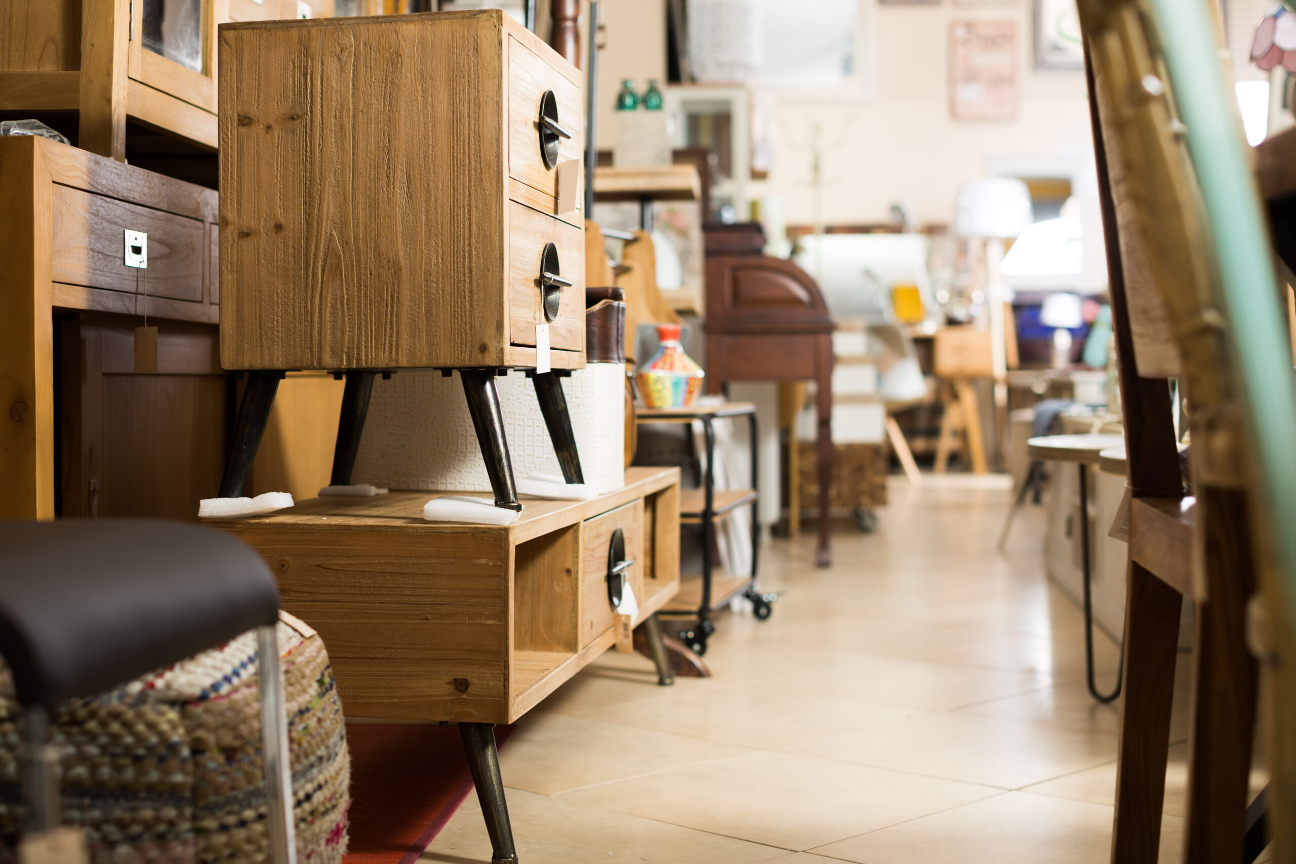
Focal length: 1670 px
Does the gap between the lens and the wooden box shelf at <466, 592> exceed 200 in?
No

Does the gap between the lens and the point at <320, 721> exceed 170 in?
No

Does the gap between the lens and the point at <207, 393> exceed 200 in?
No

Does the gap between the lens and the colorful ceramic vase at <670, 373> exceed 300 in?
No

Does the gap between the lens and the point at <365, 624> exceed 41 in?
Yes

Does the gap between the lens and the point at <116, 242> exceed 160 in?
No

